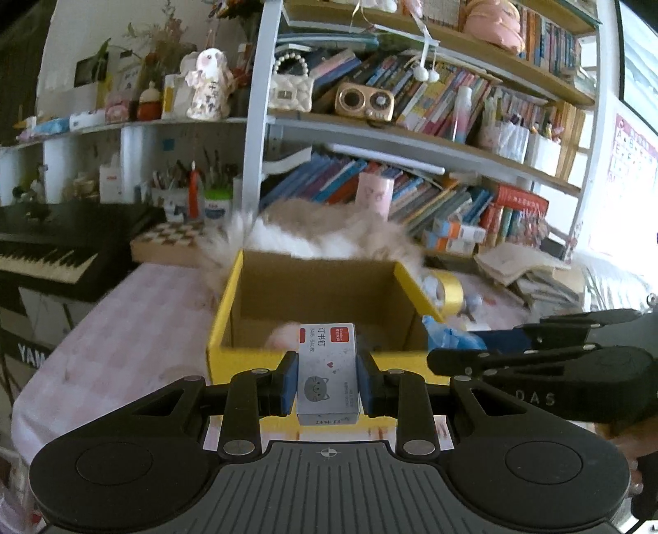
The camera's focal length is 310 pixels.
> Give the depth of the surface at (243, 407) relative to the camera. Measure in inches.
Around 3 in.
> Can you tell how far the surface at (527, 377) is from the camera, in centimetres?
Around 11 cm.
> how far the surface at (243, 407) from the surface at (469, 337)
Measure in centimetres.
Around 17 cm.
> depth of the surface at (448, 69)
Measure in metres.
Around 0.63 m.
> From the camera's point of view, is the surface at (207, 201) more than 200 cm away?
No.
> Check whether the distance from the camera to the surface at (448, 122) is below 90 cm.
Yes.
